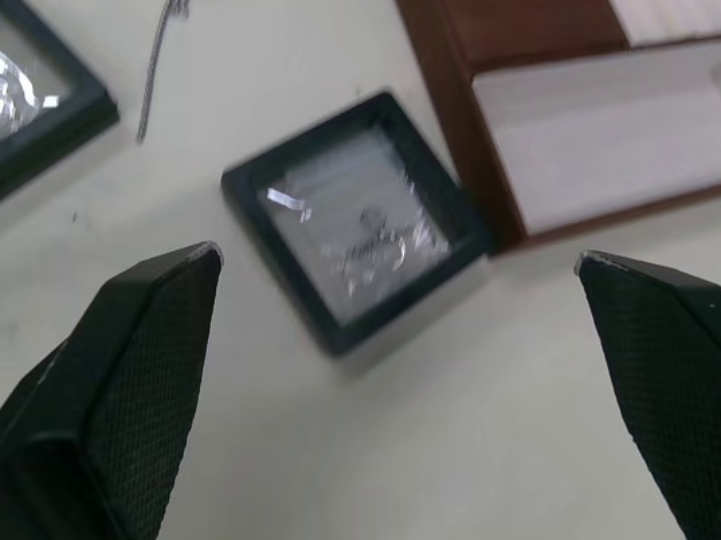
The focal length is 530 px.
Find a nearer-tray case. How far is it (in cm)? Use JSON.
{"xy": [356, 216], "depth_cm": 17.8}
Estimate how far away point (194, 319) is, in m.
0.09
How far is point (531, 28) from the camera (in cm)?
19.0
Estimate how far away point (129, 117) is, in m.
0.18
